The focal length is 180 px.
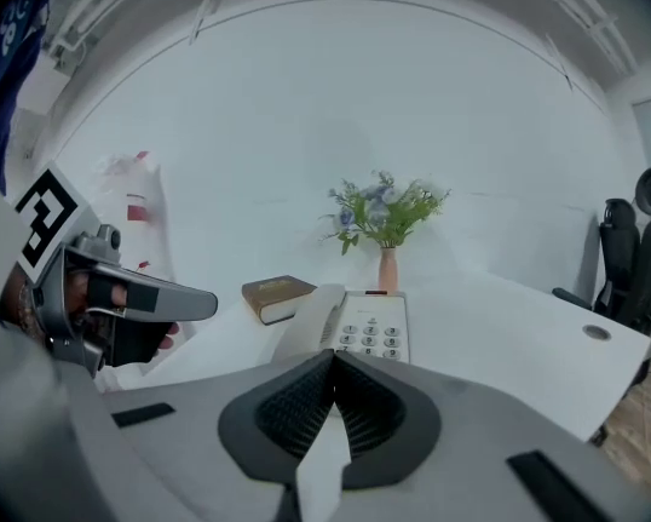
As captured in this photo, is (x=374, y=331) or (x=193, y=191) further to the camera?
(x=193, y=191)

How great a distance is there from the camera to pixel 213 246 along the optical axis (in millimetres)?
632

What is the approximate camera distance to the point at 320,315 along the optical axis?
0.797 ft

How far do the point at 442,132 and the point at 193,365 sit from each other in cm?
93.6

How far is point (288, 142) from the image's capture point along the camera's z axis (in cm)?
55.9

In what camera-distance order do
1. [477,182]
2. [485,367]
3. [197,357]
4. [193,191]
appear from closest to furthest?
[485,367], [197,357], [477,182], [193,191]

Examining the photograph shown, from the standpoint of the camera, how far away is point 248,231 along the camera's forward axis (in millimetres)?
615

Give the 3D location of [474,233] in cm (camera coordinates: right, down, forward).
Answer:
(54.8, -10.7, 55.4)

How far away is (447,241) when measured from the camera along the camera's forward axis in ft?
1.86

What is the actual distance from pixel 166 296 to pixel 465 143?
0.89 m

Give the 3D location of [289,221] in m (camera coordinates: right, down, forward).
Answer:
(-0.119, -0.133, 0.600)

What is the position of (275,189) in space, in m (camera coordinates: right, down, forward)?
(-0.170, -0.241, 0.588)

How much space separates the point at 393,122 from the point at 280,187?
45.1 centimetres

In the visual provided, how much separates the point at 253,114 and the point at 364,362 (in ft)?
2.64

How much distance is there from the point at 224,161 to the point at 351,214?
0.55 metres

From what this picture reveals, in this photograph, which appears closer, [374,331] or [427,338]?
[374,331]

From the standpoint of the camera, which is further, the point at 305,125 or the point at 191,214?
the point at 191,214

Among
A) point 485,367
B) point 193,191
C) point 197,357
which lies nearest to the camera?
point 485,367

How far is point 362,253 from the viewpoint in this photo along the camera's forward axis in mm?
600

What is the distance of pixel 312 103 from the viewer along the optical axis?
1.742ft

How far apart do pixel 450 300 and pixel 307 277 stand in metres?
0.44

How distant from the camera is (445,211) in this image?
1.813 feet

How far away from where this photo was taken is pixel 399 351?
192mm
